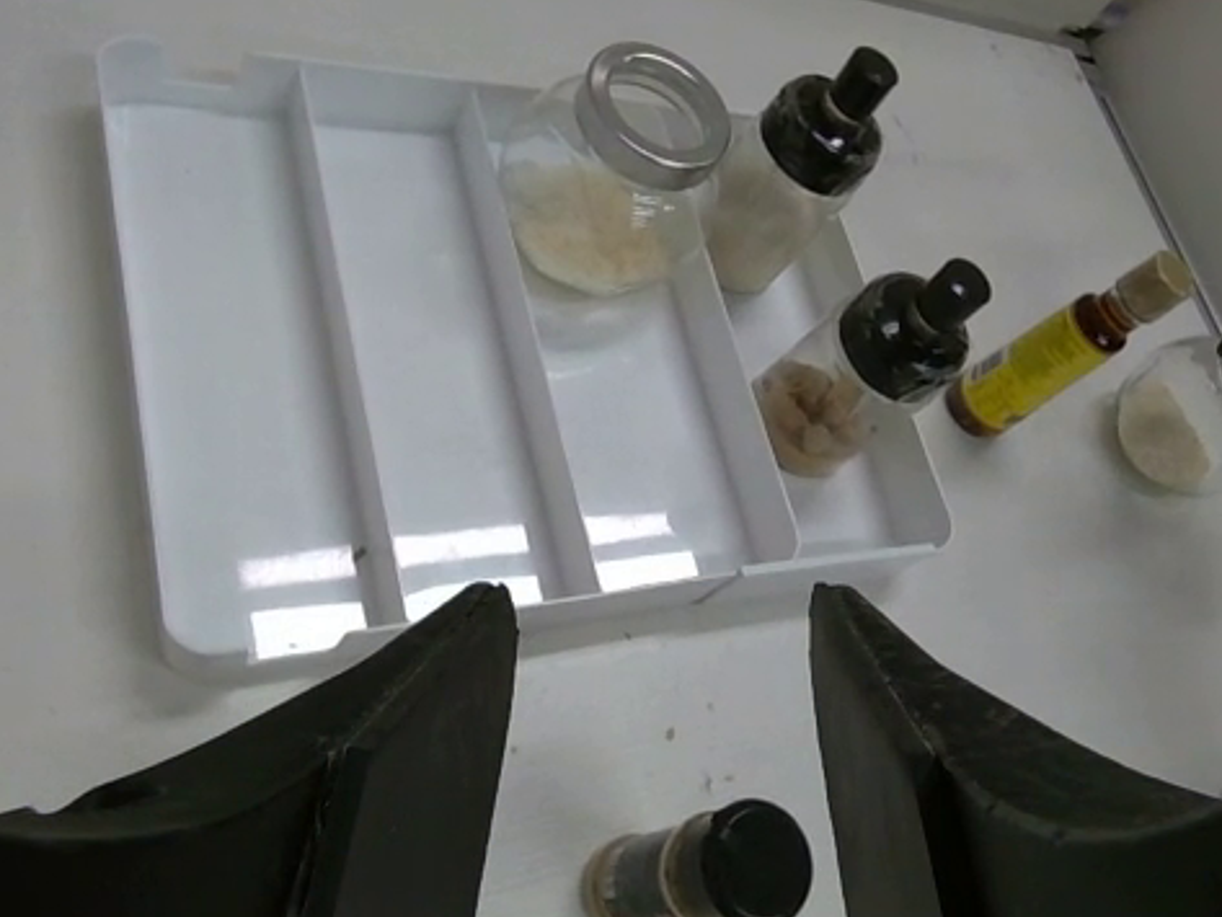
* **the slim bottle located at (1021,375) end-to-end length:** 155 mm
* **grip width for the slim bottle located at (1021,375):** 35 mm
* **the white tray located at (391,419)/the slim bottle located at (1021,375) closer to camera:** the white tray
